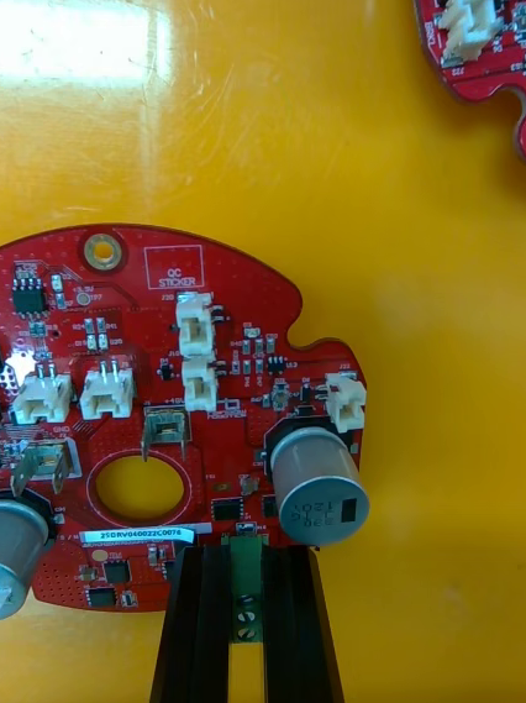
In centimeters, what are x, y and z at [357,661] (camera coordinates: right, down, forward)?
(2.5, 8.1, 12.9)

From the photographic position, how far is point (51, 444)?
92 millimetres

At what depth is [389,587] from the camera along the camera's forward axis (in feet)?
0.404

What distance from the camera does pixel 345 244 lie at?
0.097 m

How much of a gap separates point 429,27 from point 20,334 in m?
0.086

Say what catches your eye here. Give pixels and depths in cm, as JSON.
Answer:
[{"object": "round red circuit board", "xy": [150, 368], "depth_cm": 8.9}]

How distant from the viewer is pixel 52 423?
0.294 feet

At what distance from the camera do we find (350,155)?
0.092 metres

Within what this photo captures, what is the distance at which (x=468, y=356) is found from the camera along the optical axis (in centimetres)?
10.7

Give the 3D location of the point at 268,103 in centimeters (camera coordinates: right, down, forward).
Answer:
(0.1, -4.6, 8.8)

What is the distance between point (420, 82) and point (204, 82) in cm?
4.1

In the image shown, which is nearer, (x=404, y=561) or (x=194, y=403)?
(x=194, y=403)

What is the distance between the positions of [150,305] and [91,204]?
2.4 cm

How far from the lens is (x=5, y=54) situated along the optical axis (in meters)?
0.081

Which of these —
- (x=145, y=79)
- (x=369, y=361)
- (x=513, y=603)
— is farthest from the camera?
(x=513, y=603)

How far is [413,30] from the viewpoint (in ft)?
0.284

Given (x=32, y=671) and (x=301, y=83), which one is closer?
(x=301, y=83)

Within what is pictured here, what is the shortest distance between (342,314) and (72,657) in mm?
106
